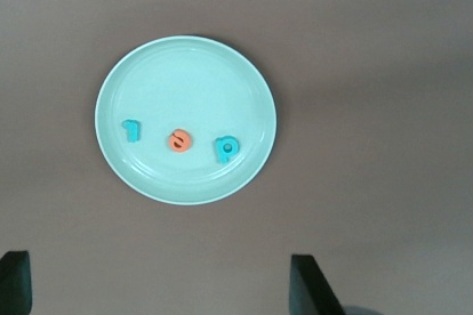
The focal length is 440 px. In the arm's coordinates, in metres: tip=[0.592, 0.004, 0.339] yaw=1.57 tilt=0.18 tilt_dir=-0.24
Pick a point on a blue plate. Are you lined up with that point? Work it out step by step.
Blue plate: at (179, 85)
Spot straight below the gripper: (193, 68)
Gap right in the picture ≈ -0.015 m
Gap up in the picture ≈ -0.019 m
Picture right, in the arm's axes = (cos(yaw), sin(yaw)) = (cos(1.57), sin(1.57)) = (0.001, 1.000)
Picture up, in the arm's axes = (-sin(yaw), cos(yaw)) = (-1.000, 0.001)
Move = gap right · picture right + gap up · picture up = -0.015 · (0.001, 1.000) + (-0.019) · (-1.000, 0.001) = (0.019, -0.015) m
New position = tip + move = (0.592, 0.004) + (0.019, -0.015) = (0.611, -0.011) m
Distance to move = √(0.019² + (-0.015)²) = 0.024 m
Lined up (within 0.02 m)? 0.024 ≥ 0.02, so no
